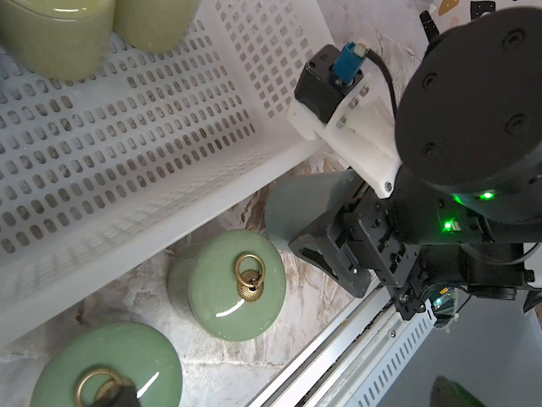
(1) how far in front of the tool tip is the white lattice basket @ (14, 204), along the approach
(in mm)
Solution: 147 mm
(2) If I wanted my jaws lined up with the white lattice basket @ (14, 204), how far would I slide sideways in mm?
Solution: left by 202 mm
